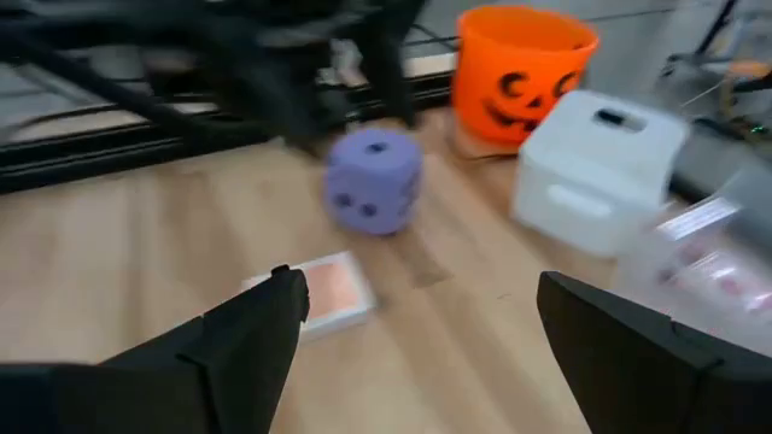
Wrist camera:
If someone viewed this photo upside down, would the purple die near 375,181 look lower than the pink-backed card near 332,293 to them?
yes
After a quarter turn clockwise of the image, which of the purple die near 375,181 or the pink-backed card near 332,293 lies closer to the left edge?
the pink-backed card
